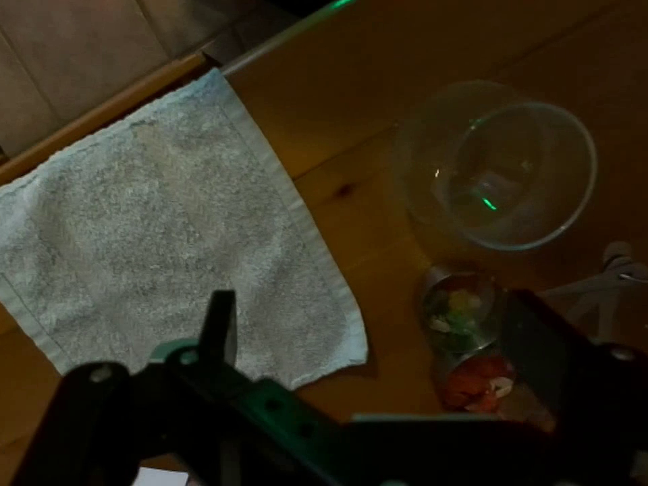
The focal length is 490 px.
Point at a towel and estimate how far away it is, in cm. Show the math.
Position in the image: (167, 230)
Edges: (39, 349), (306, 206)
Apparent span = √((306 - 39)² + (349 - 206)²) = 303 px
Actual span ≈ 23.4 cm
Depth = focal length · actual span / apparent span = 490 · 23.4 / 303 = 37.8 cm
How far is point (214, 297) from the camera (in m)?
0.151
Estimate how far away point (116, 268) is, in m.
0.366
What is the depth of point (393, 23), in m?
0.321
